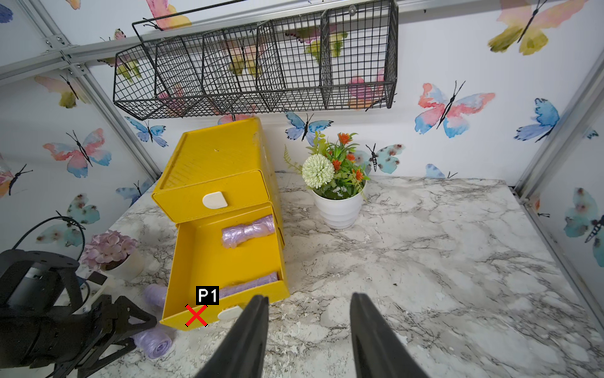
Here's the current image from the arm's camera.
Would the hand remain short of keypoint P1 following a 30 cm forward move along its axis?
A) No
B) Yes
A
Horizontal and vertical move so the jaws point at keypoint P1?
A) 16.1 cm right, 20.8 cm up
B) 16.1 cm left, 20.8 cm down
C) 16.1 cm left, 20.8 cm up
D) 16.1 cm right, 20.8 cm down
B
